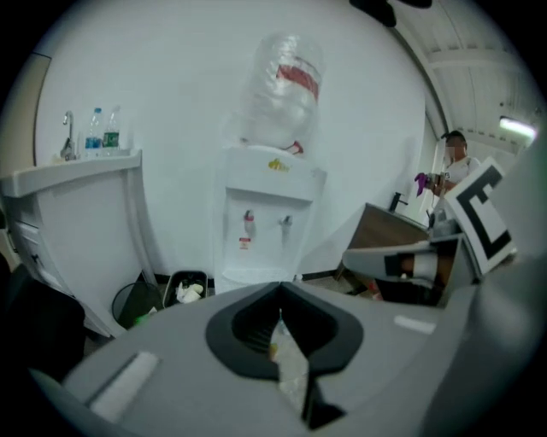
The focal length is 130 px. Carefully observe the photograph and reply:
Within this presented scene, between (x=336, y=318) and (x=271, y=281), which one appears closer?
(x=336, y=318)

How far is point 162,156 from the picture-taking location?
15.66 inches

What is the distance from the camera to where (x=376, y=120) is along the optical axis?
57.8 centimetres

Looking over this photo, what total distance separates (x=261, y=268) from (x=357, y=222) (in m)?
0.820

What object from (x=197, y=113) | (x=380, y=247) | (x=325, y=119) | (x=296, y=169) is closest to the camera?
(x=296, y=169)

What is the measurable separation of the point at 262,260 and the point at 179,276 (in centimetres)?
52.9

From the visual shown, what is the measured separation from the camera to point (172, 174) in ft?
1.446

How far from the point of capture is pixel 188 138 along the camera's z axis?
404mm

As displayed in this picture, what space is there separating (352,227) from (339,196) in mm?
313

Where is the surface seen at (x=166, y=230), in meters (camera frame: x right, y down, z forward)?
(-0.532, 0.056, 0.523)

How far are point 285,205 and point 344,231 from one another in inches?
27.87

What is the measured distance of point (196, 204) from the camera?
0.522 metres

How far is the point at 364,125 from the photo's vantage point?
22.78 inches

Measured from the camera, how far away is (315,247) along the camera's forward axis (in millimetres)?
859

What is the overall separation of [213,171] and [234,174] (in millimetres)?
278

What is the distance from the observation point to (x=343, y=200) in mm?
758

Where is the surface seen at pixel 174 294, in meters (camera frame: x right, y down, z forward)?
(-0.512, 0.388, 0.507)

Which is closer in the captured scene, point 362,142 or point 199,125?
point 199,125

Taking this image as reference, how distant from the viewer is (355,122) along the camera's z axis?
1.831 ft

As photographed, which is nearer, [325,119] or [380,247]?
[325,119]

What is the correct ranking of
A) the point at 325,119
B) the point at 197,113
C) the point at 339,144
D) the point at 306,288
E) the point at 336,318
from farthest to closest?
the point at 339,144 > the point at 325,119 > the point at 197,113 > the point at 306,288 > the point at 336,318

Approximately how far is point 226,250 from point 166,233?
41.8 centimetres

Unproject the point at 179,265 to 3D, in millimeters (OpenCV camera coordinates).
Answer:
(-543, 272, 618)
